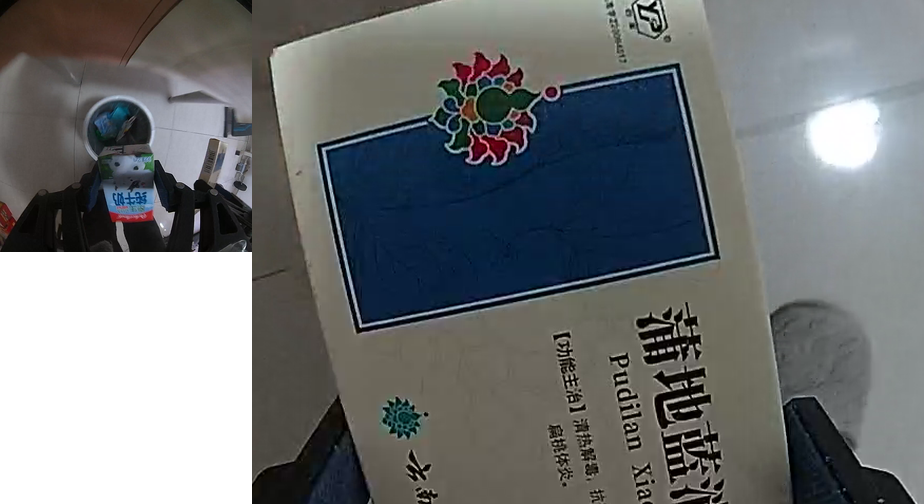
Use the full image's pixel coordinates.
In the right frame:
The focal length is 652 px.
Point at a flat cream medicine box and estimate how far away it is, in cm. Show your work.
Pixel: (529, 278)
Edge pixels: (341, 399), (764, 308)
Apparent size = √((764 - 341)² + (399 - 308)²) = 433 px
True size ≈ 7.0 cm
Depth = focal length · true size / apparent size = 652 · 7.0 / 433 = 10.5 cm
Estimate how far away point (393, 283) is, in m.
0.099
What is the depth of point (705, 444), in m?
0.101
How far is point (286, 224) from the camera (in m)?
0.772
